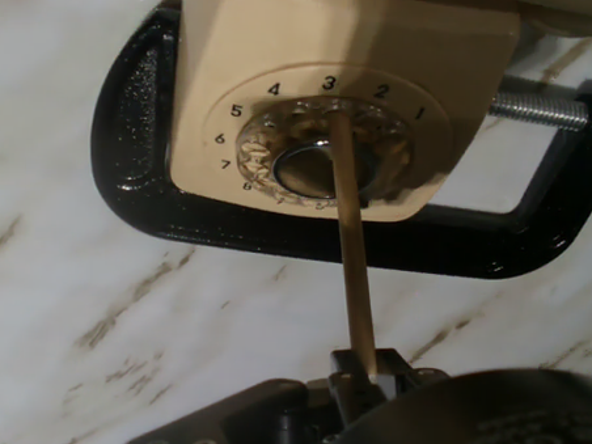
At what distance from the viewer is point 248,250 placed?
1.220 feet

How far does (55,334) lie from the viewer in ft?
1.357

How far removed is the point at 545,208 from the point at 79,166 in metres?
0.280

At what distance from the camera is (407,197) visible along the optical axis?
0.297 metres

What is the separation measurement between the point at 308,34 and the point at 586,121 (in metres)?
0.187

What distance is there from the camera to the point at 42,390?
0.445 meters

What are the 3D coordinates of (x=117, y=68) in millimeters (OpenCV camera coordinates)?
(-89, -77, 293)

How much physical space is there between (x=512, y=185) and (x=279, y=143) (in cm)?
18.5

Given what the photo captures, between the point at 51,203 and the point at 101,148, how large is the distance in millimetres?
62

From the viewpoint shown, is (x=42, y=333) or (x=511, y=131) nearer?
(x=511, y=131)

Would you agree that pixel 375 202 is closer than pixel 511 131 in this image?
Yes

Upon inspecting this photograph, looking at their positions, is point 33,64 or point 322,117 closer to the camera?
point 322,117

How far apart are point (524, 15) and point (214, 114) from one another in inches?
4.86

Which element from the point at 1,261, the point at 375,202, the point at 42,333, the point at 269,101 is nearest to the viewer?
the point at 269,101

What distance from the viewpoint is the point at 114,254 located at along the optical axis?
1.244 ft

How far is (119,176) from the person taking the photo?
33.2 centimetres

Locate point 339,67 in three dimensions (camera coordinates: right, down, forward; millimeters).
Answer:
(16, -56, 219)

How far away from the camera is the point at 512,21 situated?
0.215 metres

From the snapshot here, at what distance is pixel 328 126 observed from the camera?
239 millimetres

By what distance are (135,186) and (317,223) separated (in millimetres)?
113

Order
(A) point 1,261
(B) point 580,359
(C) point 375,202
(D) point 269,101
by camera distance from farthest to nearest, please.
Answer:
(B) point 580,359, (A) point 1,261, (C) point 375,202, (D) point 269,101

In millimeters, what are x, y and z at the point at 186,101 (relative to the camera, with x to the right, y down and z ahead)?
(-46, -50, 245)

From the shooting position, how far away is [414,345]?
0.444 m
